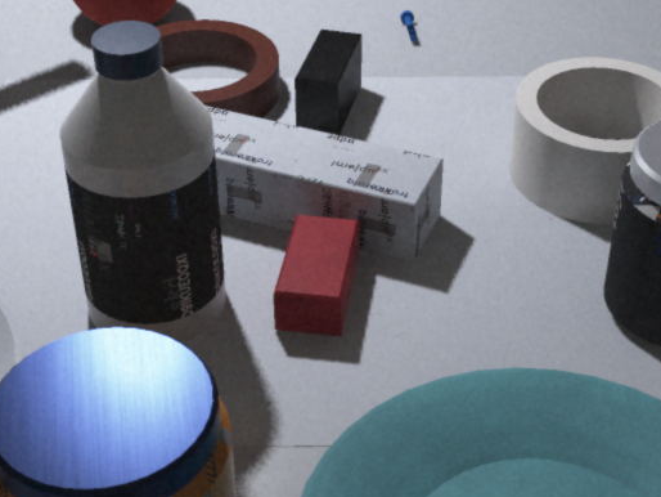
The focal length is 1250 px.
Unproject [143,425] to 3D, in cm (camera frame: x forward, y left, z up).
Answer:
(43.5, 6.5, -6.1)

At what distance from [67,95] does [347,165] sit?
225 mm

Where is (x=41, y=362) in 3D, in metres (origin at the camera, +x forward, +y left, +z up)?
(0.459, 0.105, -0.041)

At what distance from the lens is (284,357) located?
1.993ft

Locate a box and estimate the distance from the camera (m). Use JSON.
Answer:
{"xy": [328, 81], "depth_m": 0.732}

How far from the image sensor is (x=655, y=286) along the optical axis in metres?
0.585

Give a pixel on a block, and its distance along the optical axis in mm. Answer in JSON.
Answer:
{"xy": [316, 276], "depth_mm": 615}

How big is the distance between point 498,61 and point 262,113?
167mm

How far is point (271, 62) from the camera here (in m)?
0.779

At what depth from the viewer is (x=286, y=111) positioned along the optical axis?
30.67 inches

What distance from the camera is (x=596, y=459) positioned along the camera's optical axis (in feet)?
1.796

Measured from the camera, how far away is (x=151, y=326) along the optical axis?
60.5 cm

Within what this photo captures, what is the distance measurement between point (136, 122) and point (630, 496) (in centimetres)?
26.6

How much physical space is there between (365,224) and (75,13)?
1.099 ft

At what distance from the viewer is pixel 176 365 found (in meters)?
0.458

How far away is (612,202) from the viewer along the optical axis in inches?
26.67
